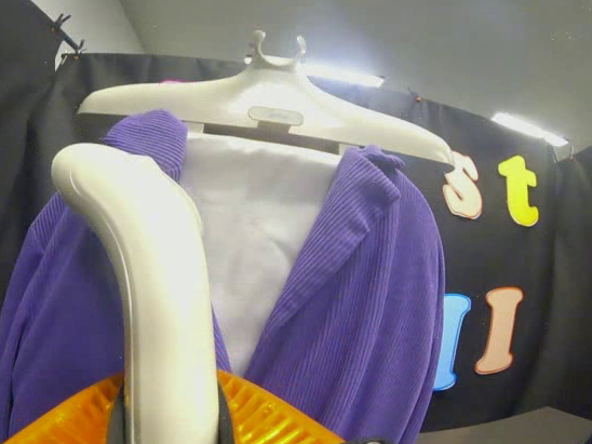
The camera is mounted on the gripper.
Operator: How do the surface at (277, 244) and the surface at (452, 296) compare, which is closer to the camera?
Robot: surface at (277, 244)
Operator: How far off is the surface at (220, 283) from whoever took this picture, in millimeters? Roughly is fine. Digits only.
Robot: 243
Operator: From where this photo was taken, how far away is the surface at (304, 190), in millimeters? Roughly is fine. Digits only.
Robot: 274
